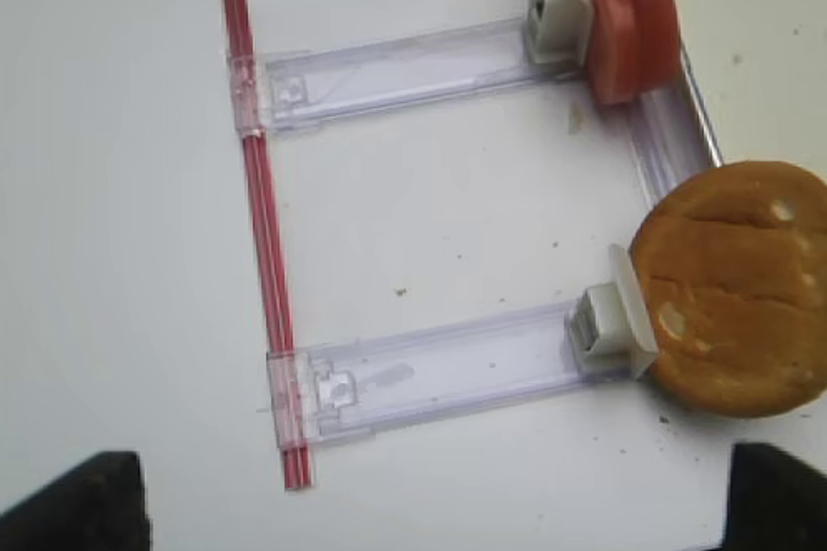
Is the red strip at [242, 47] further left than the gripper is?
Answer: yes
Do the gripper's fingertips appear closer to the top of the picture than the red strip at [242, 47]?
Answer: no
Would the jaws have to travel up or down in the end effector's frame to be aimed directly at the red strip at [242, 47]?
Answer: up
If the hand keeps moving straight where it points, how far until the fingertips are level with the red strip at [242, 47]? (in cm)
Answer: 29.0 centimeters
